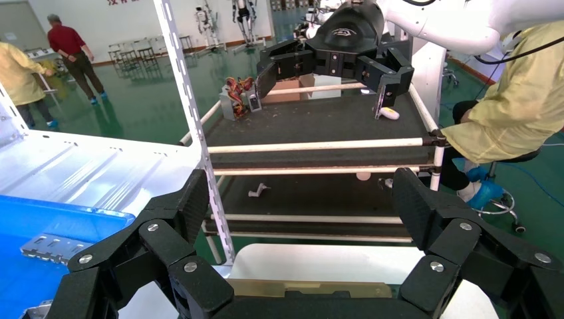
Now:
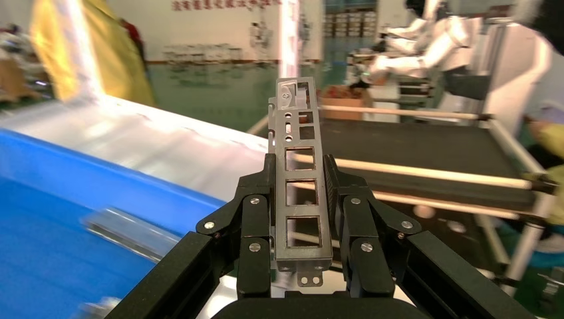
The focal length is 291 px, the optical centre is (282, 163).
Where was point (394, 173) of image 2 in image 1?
[320, 149]
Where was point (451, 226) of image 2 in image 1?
[386, 184]
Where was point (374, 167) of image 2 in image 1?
[303, 146]
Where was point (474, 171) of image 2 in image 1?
[387, 136]
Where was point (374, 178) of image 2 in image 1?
[305, 156]
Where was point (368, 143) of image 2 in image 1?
[301, 123]
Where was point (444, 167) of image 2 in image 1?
[364, 136]
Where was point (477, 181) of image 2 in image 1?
[387, 144]
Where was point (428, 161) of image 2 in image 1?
[352, 132]
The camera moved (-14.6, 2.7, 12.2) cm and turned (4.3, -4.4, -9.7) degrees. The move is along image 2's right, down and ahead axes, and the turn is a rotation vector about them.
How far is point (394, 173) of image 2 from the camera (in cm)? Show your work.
In image 1: (320, 149)
Lens distortion: small
Corrected for the turn = (320, 149) rotated by (-4.3, 4.4, 9.7) degrees = (343, 179)
Parallax in x = 343 - 394 = -51 px
Pixels from centre = 343 - 282 = 61 px
Depth = (focal length · move right - pixels from centre · move ahead) / parallax = (291 · (-14.6) - 61 · 12.2) / (-51) = (-4248.6 - 744.2) / (-51) = -4992.8 / (-51) = 97.9 cm
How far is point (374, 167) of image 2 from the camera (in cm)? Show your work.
In image 1: (303, 146)
Lens distortion: small
Corrected for the turn = (303, 146) rotated by (-4.3, 4.4, 9.7) degrees = (326, 173)
Parallax in x = 326 - 374 = -48 px
Pixels from centre = 326 - 282 = 44 px
Depth = (focal length · move right - pixels from centre · move ahead) / parallax = (291 · (-14.6) - 44 · 12.2) / (-48) = (-4248.6 - 536.8) / (-48) = -4785.4 / (-48) = 99.7 cm
